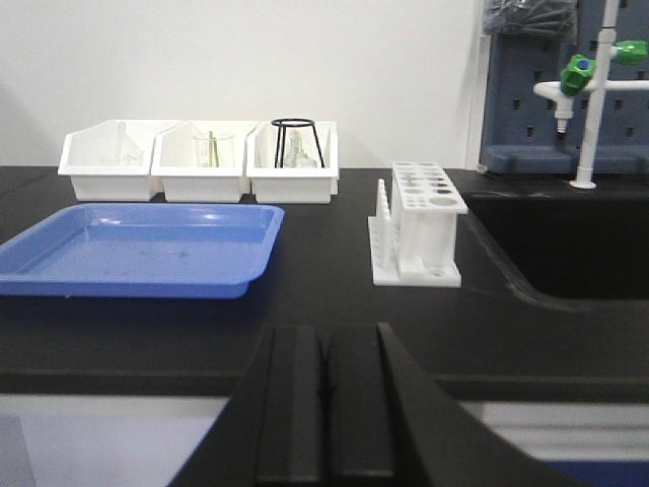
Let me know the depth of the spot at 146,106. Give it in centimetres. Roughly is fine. Around 110 centimeters
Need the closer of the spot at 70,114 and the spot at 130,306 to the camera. The spot at 130,306
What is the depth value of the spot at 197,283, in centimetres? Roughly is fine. Around 52 centimeters
